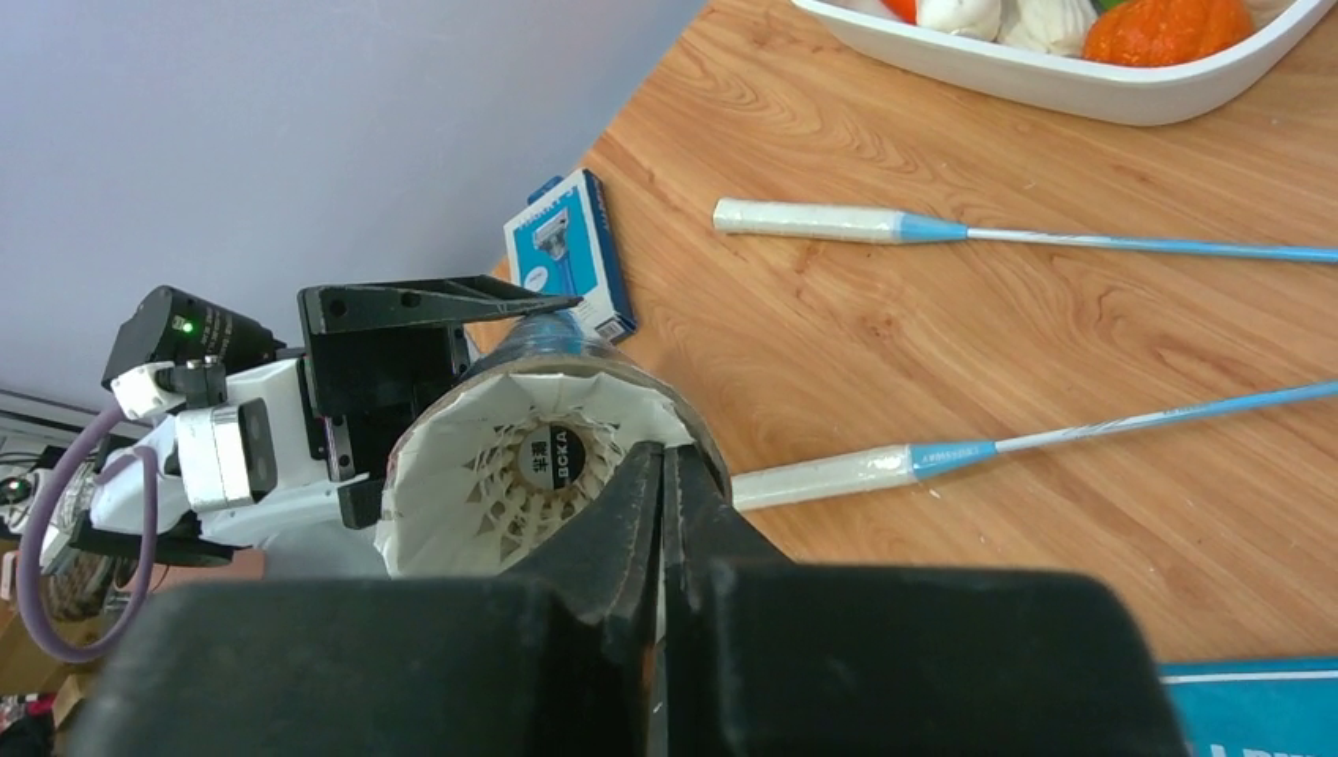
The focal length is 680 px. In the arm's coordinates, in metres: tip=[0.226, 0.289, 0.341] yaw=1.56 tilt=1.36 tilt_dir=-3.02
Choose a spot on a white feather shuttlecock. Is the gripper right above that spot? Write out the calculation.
White feather shuttlecock: at (453, 495)
Where the gripper would land: (635, 456)
Error right in the image ≈ -0.026 m
Error up in the image ≈ -0.011 m
Image right, in the arm's axes = (cos(yaw), sin(yaw)) = (cos(1.56), sin(1.56)) = (0.011, 1.000)
Image up, in the arm's axes = (-sin(yaw), cos(yaw)) = (-1.000, 0.011)
Move = error right * image right + error up * image up = -0.026 * (0.011, 1.000) + (-0.011) * (-1.000, 0.011) = (0.011, -0.026) m
New position = tip + move = (0.226, 0.289) + (0.011, -0.026) = (0.237, 0.263) m
Length of the move = sqrt(0.011^2 + (-0.026)^2) = 0.028 m
Lined up (within 0.02 m)? 0.028 >= 0.02, so no
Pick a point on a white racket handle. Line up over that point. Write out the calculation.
White racket handle: at (876, 469)
Where the gripper would land: (635, 456)
Error right in the image ≈ -0.027 m (measured parallel to the ground, though from here the point appears right of the landing spot)
Error up in the image ≈ 0.080 m
Image right, in the arm's axes = (cos(yaw), sin(yaw)) = (cos(1.56), sin(1.56)) = (0.011, 1.000)
Image up, in the arm's axes = (-sin(yaw), cos(yaw)) = (-1.000, 0.011)
Move = error right * image right + error up * image up = -0.027 * (0.011, 1.000) + 0.080 * (-1.000, 0.011) = (-0.080, -0.026) m
New position = tip + move = (0.226, 0.289) + (-0.080, -0.026) = (0.146, 0.263) m
Length of the move = sqrt((-0.080)^2 + (-0.026)^2) = 0.084 m
Already lined up (within 0.02 m)? 0.084 >= 0.02, so no
